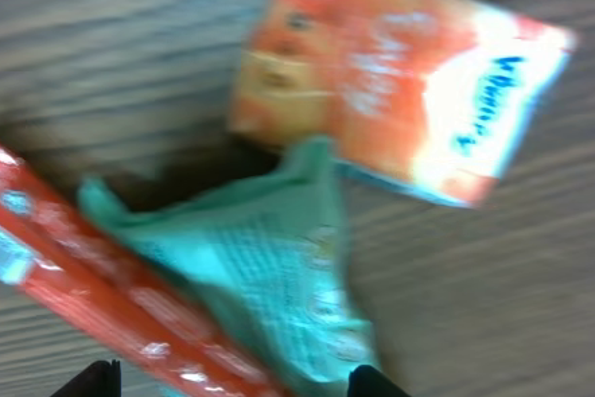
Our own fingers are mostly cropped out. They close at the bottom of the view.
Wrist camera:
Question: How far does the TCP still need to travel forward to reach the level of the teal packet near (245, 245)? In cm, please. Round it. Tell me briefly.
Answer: It's 3 cm.

